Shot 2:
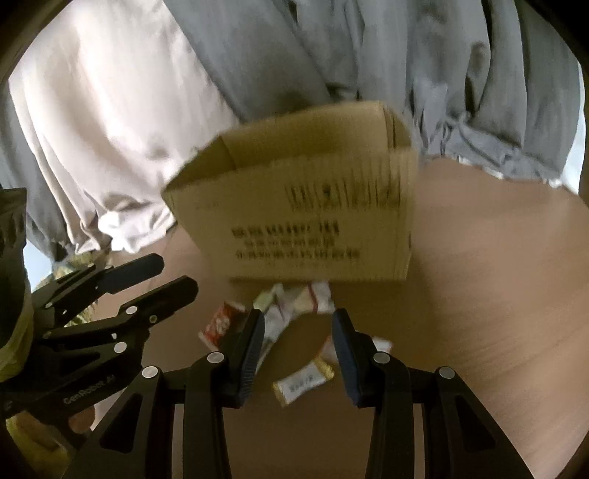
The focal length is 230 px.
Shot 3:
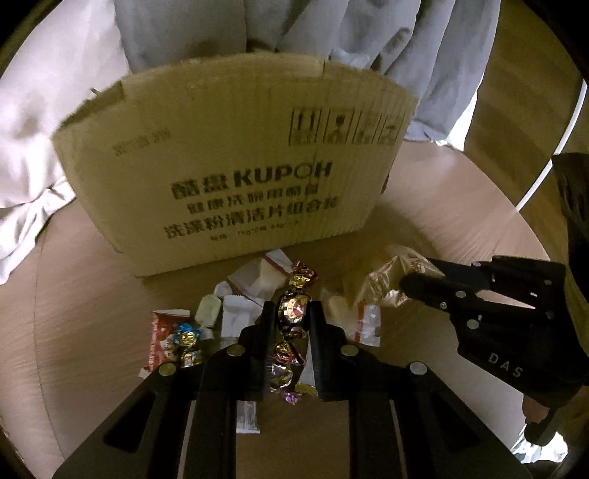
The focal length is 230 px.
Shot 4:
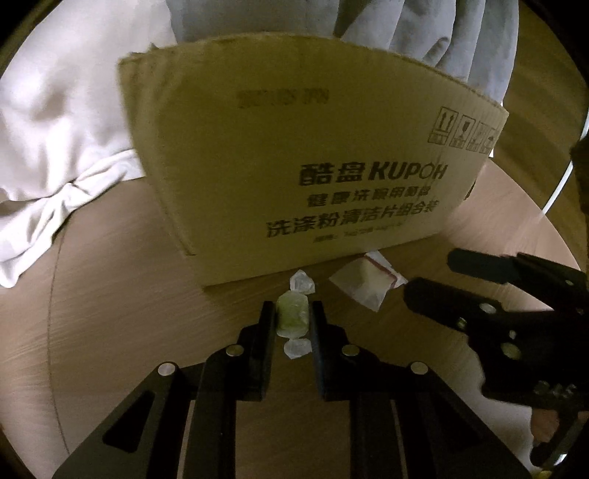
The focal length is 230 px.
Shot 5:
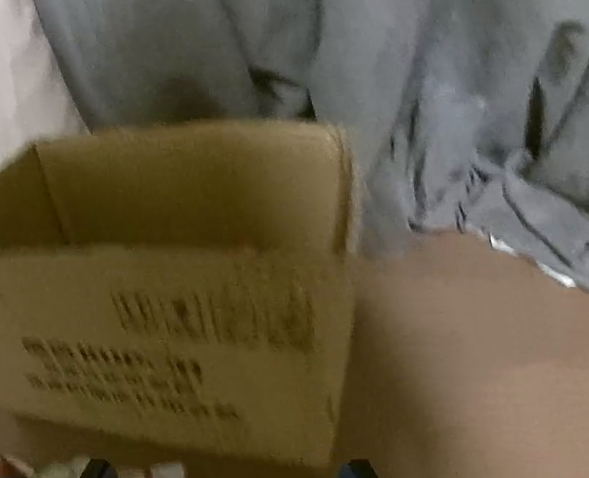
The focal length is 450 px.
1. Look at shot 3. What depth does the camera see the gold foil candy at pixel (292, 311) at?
approximately 11.8 centimeters
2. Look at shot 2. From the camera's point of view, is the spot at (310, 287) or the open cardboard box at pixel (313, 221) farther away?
the spot at (310, 287)
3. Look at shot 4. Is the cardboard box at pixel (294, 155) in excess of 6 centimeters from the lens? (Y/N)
Y
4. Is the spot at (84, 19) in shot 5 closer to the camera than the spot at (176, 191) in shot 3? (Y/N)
N
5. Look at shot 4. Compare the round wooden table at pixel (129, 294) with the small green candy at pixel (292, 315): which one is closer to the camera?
the small green candy
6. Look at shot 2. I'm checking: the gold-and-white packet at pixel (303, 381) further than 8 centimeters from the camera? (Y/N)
Y
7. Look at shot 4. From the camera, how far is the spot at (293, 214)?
approximately 11.9 centimeters
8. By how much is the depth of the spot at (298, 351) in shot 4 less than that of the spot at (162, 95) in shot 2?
12.3 centimeters
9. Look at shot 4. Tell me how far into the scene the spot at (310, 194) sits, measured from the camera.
approximately 11.1 centimeters
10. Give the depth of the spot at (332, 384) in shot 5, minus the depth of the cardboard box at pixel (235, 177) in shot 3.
6.3 centimeters
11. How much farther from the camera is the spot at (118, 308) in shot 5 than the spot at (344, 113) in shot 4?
9.8 centimeters
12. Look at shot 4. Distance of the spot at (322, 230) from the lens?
approximately 13.9 centimeters
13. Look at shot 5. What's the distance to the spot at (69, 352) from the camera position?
approximately 20.1 centimeters
